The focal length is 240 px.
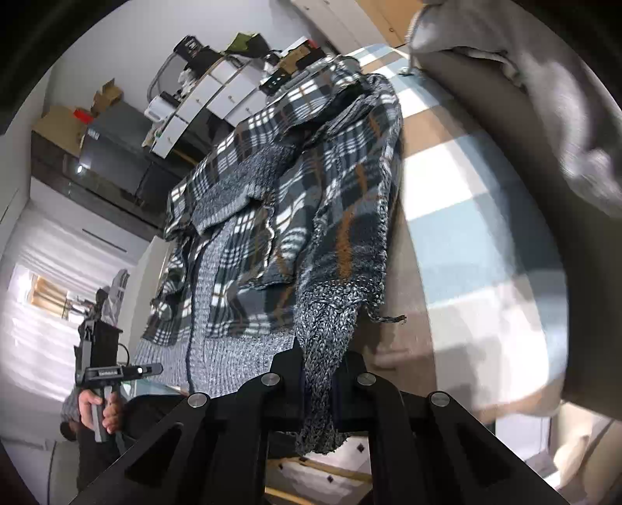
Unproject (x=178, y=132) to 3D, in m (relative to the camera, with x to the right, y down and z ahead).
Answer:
(-0.922, -0.892, 1.221)

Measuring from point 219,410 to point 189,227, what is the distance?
417 mm

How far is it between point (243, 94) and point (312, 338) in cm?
148.4

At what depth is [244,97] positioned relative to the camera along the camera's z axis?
1.107 metres

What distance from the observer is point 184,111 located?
1.105m

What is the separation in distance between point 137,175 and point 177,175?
1.237 feet

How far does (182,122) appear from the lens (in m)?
1.169

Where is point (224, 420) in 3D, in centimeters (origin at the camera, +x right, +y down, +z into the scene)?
(-3.0, 4.8, 6.2)

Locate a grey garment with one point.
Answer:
(561, 97)

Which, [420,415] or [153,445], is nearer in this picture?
[153,445]

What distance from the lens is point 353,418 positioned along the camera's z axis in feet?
0.213

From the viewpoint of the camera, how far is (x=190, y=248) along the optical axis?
0.412 metres

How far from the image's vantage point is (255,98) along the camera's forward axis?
3.676 ft

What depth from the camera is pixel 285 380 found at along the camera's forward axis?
3.22 inches

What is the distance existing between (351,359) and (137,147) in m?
2.028

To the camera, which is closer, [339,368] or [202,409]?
[202,409]

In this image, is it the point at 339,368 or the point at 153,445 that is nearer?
the point at 153,445

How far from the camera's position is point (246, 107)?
1168 millimetres
